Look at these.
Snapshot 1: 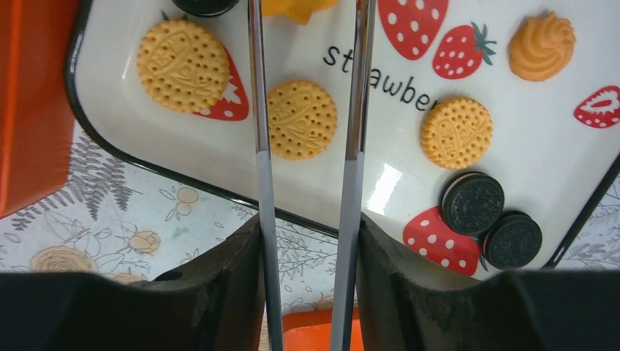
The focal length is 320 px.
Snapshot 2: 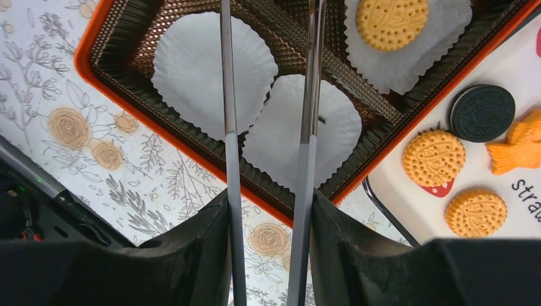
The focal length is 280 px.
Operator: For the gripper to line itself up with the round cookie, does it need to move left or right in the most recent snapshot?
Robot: right
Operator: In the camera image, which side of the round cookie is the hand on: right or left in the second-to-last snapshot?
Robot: right
